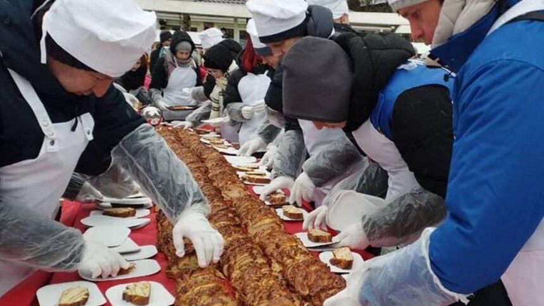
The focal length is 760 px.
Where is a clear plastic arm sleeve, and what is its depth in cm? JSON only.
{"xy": [159, 172], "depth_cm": 214.1}
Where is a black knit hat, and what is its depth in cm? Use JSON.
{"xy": [317, 81], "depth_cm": 202.8}
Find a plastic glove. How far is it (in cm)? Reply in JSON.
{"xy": [198, 238], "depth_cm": 199.9}
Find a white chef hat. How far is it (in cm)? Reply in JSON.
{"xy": [257, 41], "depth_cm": 330.9}
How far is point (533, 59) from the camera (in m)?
1.40
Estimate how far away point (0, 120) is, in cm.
181.0
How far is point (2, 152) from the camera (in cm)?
185.3
